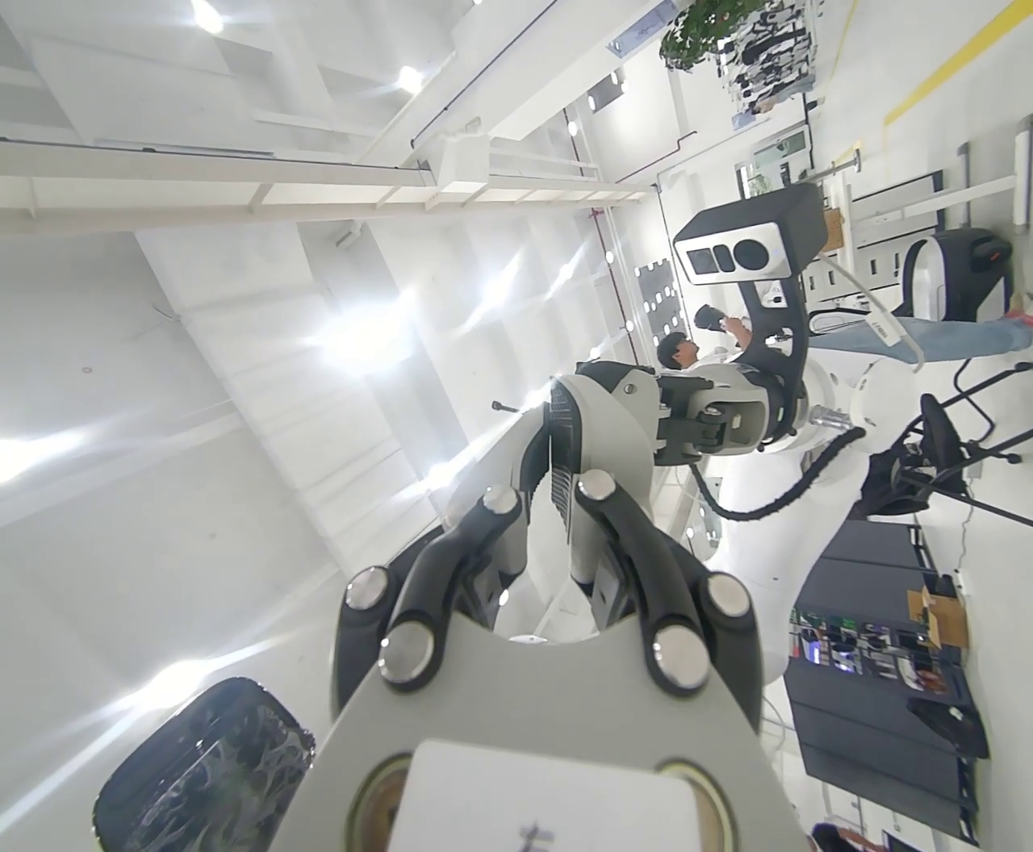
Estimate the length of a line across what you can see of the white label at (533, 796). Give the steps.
Actual span ≈ 3.7 cm
Edge pixels: (403, 796), (693, 796)
Span in pixels = 693 - 403 = 290 px
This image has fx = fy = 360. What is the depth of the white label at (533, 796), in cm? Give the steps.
Depth = focal length * actual span / span in pixels = 360 * 3.7 / 290 = 4.6 cm
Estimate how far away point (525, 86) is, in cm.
422.9
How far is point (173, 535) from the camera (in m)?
3.448
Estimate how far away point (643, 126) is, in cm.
624.5
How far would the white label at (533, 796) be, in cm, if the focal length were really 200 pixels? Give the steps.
Depth = focal length * actual span / span in pixels = 200 * 3.7 / 290 = 2.6 cm
